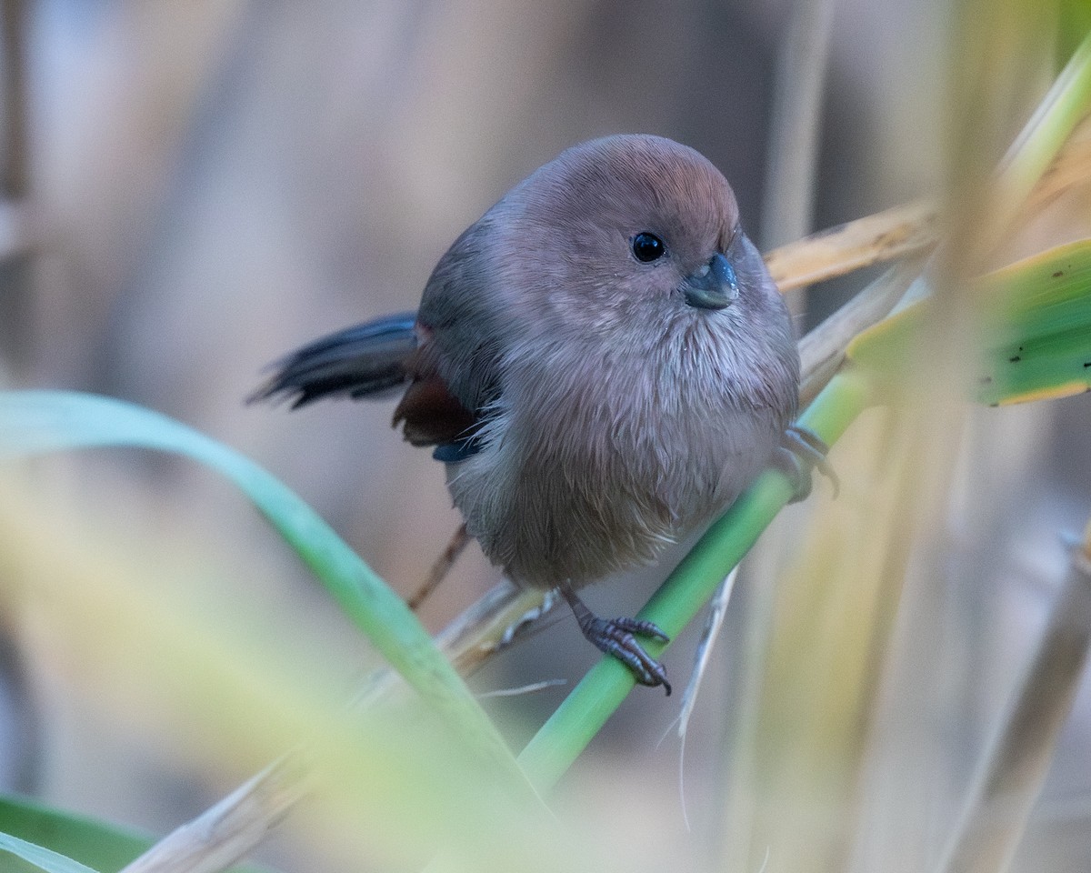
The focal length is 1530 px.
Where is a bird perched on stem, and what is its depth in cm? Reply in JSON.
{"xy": [585, 371], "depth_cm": 22.1}
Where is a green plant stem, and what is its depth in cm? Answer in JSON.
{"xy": [686, 590], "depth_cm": 18.3}
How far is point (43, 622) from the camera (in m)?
0.31
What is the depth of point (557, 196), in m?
0.23
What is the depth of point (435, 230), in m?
0.33
